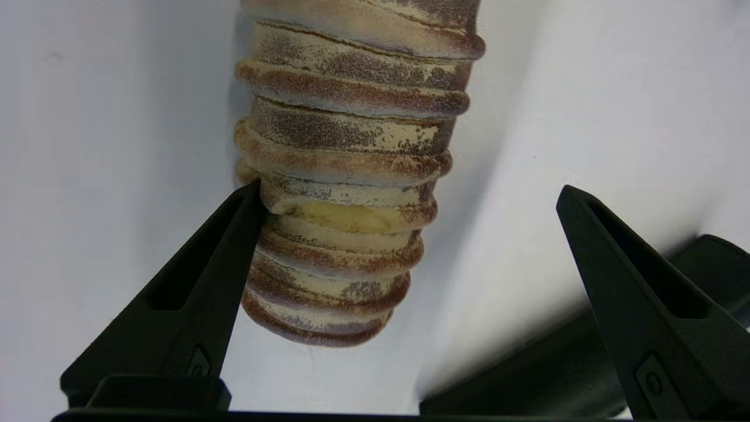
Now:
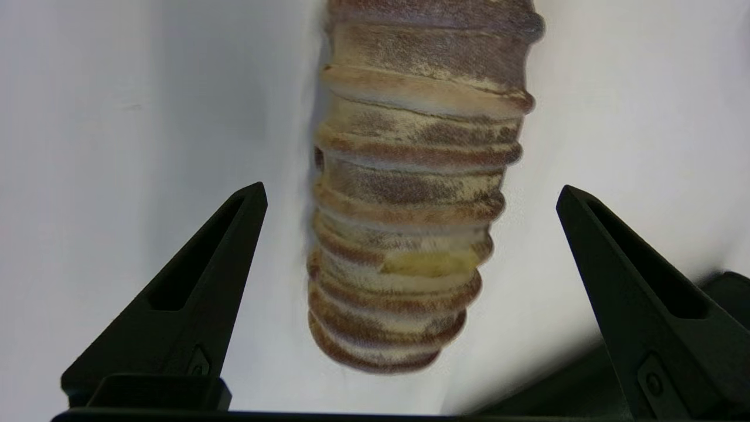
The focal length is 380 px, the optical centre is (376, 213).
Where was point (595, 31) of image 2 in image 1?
out of view
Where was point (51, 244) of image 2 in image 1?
out of view
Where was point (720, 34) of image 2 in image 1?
out of view
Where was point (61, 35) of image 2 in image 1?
out of view
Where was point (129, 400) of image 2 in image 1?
on the gripper
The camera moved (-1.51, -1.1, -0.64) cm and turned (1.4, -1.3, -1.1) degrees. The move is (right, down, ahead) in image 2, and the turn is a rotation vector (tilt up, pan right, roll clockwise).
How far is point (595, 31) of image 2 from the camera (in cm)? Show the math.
Match in image 1: out of view, so can't triangulate
Depth ~ 19.1 cm
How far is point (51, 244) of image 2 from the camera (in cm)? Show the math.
Match in image 1: out of view, so can't triangulate
Depth ~ 17.7 cm
